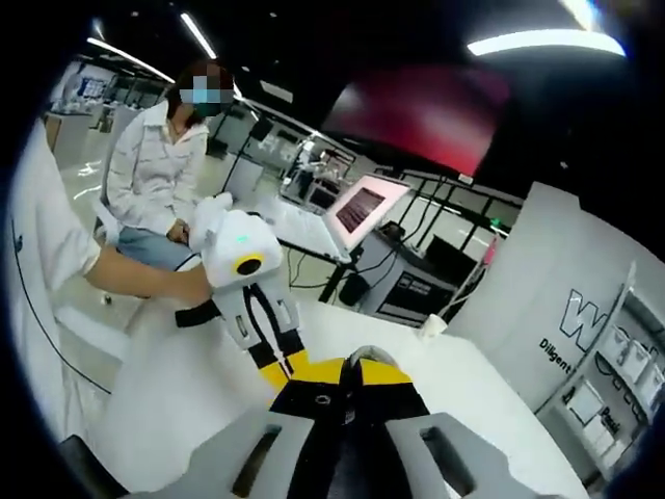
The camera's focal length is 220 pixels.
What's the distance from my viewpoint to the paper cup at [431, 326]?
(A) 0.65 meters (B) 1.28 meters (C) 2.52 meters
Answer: A
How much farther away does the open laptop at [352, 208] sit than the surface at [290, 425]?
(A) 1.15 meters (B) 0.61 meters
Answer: B
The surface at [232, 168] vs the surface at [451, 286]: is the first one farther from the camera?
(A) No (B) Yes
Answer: B
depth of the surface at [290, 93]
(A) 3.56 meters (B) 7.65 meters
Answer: A
